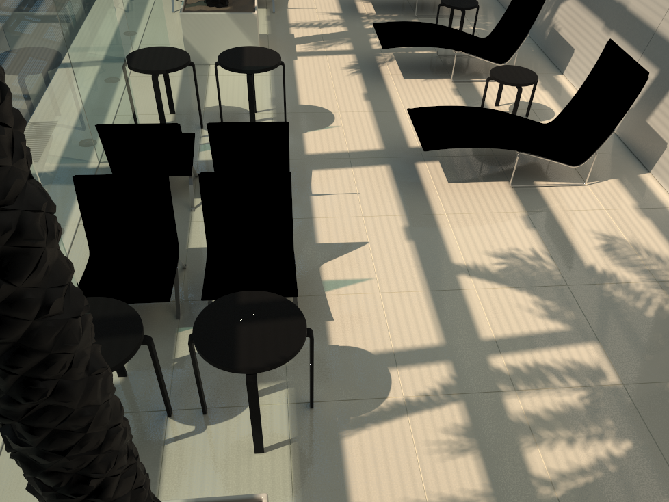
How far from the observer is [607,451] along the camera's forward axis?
3796 mm

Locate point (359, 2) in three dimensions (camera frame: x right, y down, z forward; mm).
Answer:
(432, -4194, 11169)

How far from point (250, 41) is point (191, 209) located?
3.64 m

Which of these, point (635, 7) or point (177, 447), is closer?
point (177, 447)

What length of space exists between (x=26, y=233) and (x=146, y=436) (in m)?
3.17

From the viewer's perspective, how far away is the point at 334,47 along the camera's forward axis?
946 centimetres

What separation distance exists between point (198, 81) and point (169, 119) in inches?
44.4

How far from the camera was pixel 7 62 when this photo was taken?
4.52 meters

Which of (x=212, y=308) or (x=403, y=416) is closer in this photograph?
(x=212, y=308)

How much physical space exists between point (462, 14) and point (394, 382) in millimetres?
6907

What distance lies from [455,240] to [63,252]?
338 cm

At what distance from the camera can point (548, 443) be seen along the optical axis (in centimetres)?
383

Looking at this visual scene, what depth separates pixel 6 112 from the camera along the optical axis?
0.92 m

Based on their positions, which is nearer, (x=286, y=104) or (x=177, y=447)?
(x=177, y=447)

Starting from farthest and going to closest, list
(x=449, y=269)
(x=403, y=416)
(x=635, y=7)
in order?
1. (x=635, y=7)
2. (x=449, y=269)
3. (x=403, y=416)

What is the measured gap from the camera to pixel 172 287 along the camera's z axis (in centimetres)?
451

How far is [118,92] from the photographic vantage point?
618 cm

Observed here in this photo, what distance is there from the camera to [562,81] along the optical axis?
8.72 meters

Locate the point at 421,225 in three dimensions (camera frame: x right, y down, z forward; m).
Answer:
(0.83, -0.23, 5.84)

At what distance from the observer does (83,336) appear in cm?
117

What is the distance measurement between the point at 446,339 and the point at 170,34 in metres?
7.18

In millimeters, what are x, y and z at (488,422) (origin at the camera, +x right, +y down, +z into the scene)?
(1063, 1168, 3963)

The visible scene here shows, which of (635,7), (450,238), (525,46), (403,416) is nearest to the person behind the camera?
(403,416)
